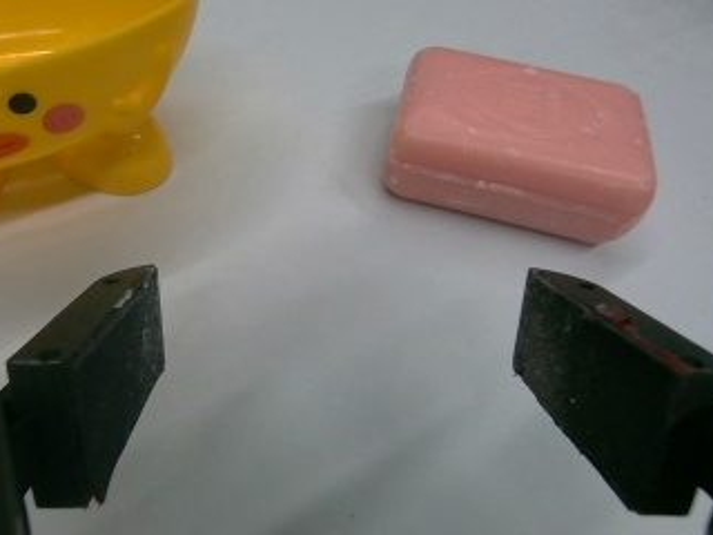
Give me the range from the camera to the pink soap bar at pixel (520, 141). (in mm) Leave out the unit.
140
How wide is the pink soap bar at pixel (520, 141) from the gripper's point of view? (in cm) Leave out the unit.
7
